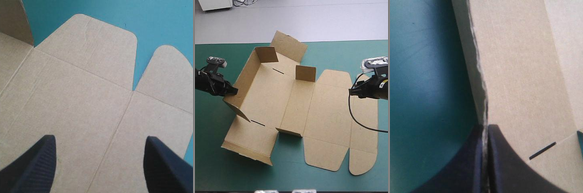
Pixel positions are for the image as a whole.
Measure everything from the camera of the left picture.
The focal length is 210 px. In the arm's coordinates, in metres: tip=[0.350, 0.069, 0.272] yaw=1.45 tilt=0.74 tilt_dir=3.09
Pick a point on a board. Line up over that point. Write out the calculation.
Board: pixel (90, 122)
Going straight down, the gripper lands at: (106, 167)
Error right in the image: about -0.024 m
Error up in the image: about 0.063 m
Image right, in the arm's axes = (cos(yaw), sin(yaw)) = (cos(1.45), sin(1.45)) = (0.121, 0.993)
Image up, in the arm's axes = (-sin(yaw), cos(yaw)) = (-0.993, 0.121)
Move = error right * image right + error up * image up = -0.024 * (0.121, 0.993) + 0.063 * (-0.993, 0.121) = (-0.065, -0.016) m
New position = tip + move = (0.350, 0.069) + (-0.065, -0.016) = (0.285, 0.053) m
Distance to move = sqrt((-0.065)^2 + (-0.016)^2) = 0.067 m
Lined up before the move (within 0.02 m)? 0.067 >= 0.02, so no
